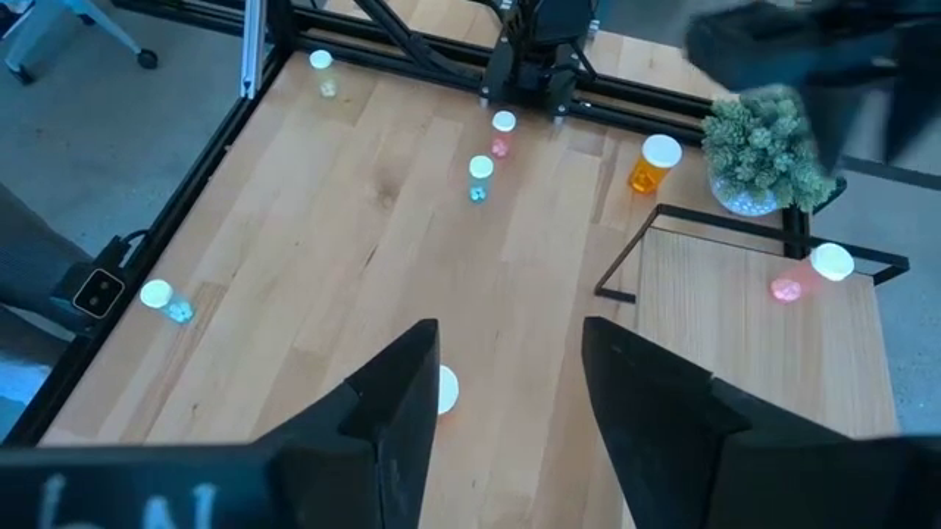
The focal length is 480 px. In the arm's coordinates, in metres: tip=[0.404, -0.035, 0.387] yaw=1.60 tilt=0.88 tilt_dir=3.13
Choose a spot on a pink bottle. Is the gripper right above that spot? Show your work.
Pink bottle: pixel (807, 276)
Going straight down, the gripper lands at: (456, 489)
Error right in the picture ≈ 0.260 m
Error up in the picture ≈ 0.133 m
Picture right, in the arm's axes = (cos(yaw), sin(yaw)) = (cos(1.60), sin(1.60)) = (-0.029, 1.000)
Picture up, in the arm's axes = (-sin(yaw), cos(yaw)) = (-1.000, -0.029)
Move = error right × picture right + error up × picture up = 0.260 × (-0.029, 1.000) + 0.133 × (-1.000, -0.029) = (-0.141, 0.256) m
New position = tip + move = (0.404, -0.035) + (-0.141, 0.256) = (0.263, 0.221) m
Distance to move = √((-0.141)² + 0.256²) = 0.292 m
Lined up (within 0.02 m)? 0.292 ≥ 0.02, so no
